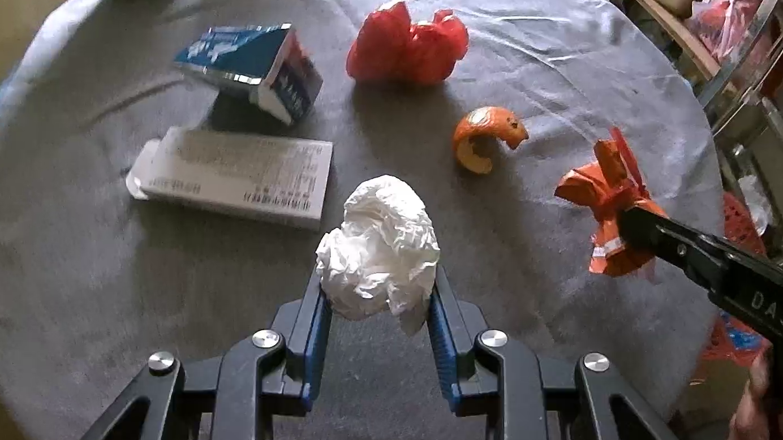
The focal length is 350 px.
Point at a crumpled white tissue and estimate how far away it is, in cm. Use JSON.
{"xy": [378, 244], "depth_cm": 10.6}
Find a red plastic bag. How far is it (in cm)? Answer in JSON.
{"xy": [409, 46], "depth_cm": 20.5}
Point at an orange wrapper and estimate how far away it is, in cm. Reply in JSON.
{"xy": [610, 202], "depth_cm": 15.3}
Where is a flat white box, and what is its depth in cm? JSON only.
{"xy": [240, 176], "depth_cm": 17.0}
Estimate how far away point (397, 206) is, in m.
0.11
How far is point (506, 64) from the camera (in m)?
0.27
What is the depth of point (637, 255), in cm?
14.0
